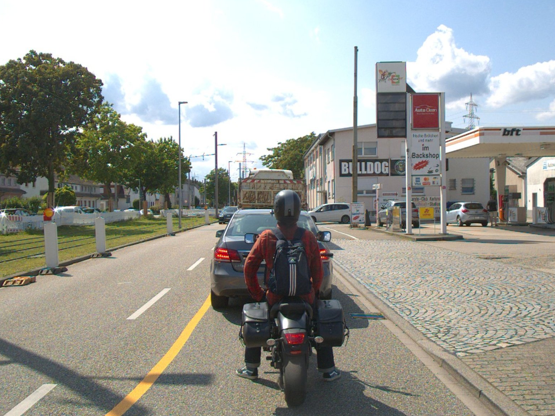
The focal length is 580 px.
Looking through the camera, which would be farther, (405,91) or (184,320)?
(405,91)

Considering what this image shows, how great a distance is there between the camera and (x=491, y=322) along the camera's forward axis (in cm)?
741

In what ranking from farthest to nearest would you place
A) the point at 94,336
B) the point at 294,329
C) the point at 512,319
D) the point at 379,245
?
the point at 379,245
the point at 512,319
the point at 94,336
the point at 294,329

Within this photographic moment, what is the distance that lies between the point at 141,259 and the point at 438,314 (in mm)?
10958

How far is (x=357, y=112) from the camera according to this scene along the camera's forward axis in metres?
36.5

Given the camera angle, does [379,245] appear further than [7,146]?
No

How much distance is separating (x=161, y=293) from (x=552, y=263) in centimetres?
929

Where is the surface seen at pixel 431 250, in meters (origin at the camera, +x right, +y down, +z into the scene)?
(4.77, 1.25, 17.84)

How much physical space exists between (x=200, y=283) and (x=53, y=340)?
4909 mm

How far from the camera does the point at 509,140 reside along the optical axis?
28.5 meters

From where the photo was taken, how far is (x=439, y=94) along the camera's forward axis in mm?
25638

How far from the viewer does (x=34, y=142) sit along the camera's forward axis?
38.7m

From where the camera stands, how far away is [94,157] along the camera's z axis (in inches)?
2197

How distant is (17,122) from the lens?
1521 inches

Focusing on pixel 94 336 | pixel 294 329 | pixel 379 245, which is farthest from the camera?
pixel 379 245

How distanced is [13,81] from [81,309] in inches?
1373

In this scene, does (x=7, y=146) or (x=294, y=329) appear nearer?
(x=294, y=329)

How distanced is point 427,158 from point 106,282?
17.4m

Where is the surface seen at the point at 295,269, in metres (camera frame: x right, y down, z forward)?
(0.14, 0.46, 4.52)

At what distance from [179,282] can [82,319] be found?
3.86 m

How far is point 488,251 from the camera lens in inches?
688

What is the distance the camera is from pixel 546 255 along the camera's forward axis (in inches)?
629

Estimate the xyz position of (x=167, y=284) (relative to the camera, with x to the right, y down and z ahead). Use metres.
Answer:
(-2.15, 1.43, 11.37)
